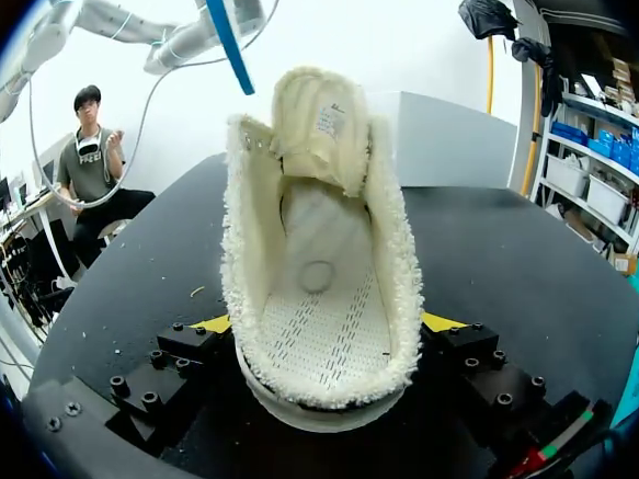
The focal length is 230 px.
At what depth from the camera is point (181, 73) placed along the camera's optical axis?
3.356 feet

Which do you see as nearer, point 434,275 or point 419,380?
point 419,380

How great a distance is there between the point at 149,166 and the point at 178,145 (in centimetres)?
30.8

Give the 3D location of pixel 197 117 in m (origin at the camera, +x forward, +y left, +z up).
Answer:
(1.206, 0.804, 0.782)

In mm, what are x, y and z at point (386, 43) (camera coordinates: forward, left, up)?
(1062, -422, 1287)

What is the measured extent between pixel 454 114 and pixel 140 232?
0.448 metres

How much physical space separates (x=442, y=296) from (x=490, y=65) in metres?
1.499

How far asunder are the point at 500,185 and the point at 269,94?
1.344 meters

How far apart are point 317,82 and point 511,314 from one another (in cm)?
20.6

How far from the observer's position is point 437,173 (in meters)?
0.317

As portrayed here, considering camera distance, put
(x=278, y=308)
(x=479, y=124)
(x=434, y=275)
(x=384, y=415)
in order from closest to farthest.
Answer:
(x=384, y=415) → (x=278, y=308) → (x=434, y=275) → (x=479, y=124)

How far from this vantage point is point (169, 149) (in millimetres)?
1275

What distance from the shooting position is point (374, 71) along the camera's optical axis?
117.5 centimetres

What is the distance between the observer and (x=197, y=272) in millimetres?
156

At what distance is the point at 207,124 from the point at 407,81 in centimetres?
135.1

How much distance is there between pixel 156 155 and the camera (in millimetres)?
1277

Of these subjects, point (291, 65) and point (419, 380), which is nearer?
point (419, 380)

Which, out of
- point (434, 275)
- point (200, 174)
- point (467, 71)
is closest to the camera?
point (434, 275)

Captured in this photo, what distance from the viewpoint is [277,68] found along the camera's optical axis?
3.693 feet

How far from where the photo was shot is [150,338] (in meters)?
0.101

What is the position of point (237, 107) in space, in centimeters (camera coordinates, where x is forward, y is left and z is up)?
(121.9, 52.6, 81.8)

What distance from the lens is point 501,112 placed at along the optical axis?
38.50 inches

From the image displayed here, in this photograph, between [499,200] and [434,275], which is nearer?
[434,275]
